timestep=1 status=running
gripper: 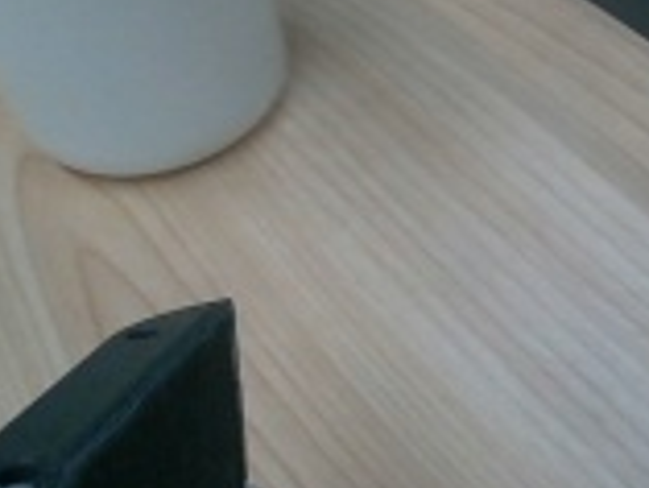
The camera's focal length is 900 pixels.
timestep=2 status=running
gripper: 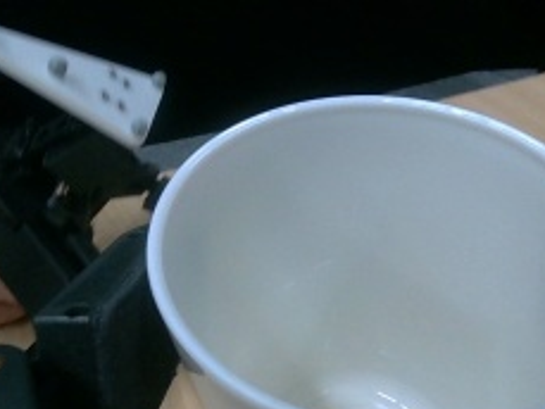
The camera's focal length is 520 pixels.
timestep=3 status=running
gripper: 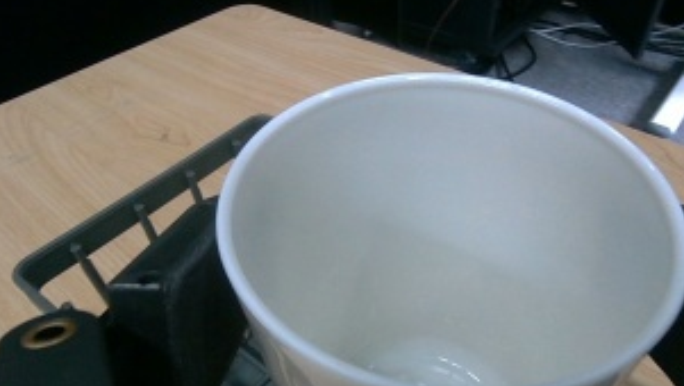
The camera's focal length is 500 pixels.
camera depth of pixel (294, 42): 46 cm.
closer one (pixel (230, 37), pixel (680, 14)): Pixel (230, 37).
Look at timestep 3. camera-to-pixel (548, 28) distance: 173 cm.
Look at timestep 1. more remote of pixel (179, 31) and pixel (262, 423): Pixel (179, 31).
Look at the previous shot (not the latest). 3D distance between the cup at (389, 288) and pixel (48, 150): 16 cm.
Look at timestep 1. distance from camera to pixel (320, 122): 23 cm.
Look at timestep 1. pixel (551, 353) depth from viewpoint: 17 cm.
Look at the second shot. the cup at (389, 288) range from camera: 12 cm.
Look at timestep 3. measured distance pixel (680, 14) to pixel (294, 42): 171 cm.
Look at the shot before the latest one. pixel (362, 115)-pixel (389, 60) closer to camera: Pixel (362, 115).
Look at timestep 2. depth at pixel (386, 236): 11 cm.
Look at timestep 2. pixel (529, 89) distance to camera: 46 cm.
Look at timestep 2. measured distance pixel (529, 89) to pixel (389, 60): 64 cm.
